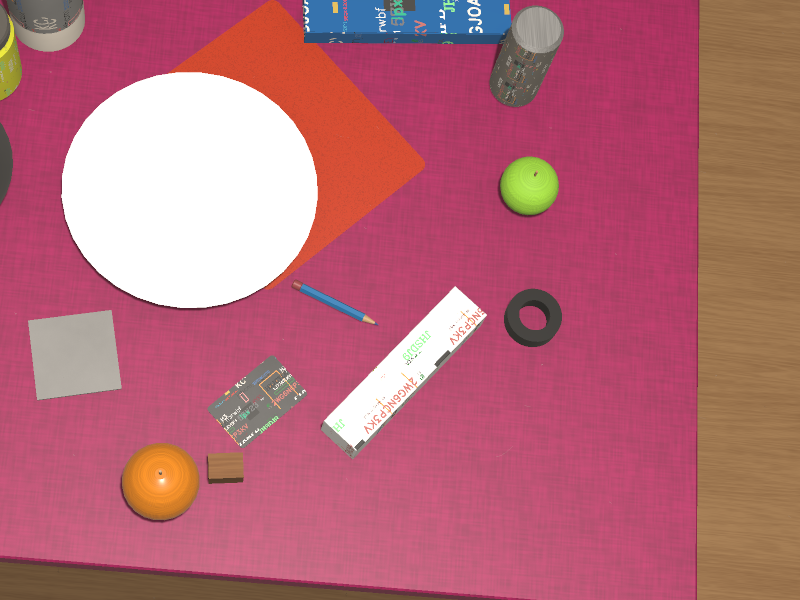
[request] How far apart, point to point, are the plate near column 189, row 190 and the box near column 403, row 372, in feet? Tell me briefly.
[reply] Just about 1.0ft.
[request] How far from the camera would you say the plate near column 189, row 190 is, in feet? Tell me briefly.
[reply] Roughly 5.5ft.
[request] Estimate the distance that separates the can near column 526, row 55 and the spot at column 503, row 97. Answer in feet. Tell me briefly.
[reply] Somewhere around 0.3ft.
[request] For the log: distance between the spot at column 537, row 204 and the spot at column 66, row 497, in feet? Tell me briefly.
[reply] It comes to 1.8ft.
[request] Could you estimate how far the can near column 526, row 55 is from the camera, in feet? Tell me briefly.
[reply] Roughly 5.4ft.
